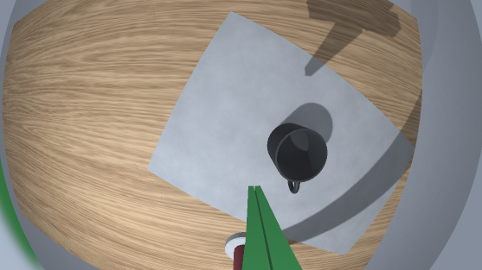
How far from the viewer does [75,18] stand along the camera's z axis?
0.984 feet

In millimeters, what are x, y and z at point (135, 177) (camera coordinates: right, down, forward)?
(-244, 100, 374)

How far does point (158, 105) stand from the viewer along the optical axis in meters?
0.348

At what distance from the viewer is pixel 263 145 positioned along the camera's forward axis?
361mm

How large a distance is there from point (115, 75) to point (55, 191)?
500mm

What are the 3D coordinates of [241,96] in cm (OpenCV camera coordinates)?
(0.2, -7.4, 34.5)

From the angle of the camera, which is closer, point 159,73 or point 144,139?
point 159,73

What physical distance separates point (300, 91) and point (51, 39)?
765mm

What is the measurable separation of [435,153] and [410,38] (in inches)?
75.84

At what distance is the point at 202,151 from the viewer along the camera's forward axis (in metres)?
0.363

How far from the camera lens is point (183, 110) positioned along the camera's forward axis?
34.9cm

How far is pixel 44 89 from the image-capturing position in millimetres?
332

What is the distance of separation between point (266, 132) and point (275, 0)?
0.935ft

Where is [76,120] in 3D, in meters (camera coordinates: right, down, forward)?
(-0.437, -0.036, 0.350)

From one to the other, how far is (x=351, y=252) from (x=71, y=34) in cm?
106.8

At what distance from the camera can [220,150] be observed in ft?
1.189

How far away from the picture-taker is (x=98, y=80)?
1.101 feet

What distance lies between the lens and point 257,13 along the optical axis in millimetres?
318

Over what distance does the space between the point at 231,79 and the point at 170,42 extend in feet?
0.506
